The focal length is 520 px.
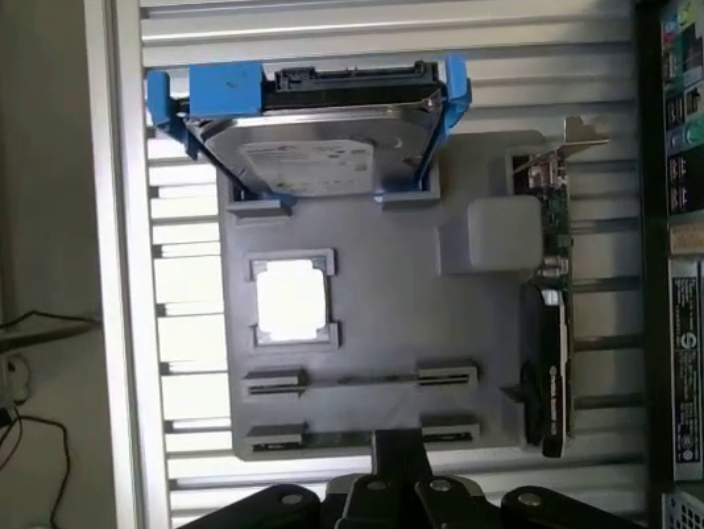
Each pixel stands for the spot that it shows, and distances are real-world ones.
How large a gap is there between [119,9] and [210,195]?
0.462 feet

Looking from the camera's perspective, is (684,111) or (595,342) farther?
(595,342)

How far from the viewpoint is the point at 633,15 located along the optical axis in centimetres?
33.9

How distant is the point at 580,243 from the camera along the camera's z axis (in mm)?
345

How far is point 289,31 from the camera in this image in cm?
35.6

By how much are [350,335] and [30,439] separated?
1193 millimetres

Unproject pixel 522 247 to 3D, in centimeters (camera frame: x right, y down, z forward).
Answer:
(6.6, -0.7, 20.1)

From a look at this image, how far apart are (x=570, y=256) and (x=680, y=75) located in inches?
5.81

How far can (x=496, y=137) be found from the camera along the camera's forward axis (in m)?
0.343

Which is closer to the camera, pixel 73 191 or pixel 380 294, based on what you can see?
pixel 380 294

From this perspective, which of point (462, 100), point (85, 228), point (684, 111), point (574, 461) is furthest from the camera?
point (85, 228)

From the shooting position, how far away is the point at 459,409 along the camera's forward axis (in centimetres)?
33.5

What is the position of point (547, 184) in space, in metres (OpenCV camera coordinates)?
(0.102, -0.042, 0.270)

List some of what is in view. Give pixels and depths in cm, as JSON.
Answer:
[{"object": "grey holder tray", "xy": [372, 306], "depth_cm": 33.9}, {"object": "ram", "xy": [359, 380], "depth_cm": 33.4}]

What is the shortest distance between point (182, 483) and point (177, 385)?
0.068 metres

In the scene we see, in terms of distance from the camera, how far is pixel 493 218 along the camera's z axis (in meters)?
0.203

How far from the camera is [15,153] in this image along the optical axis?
1.190 m

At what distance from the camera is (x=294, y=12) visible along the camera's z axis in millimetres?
357
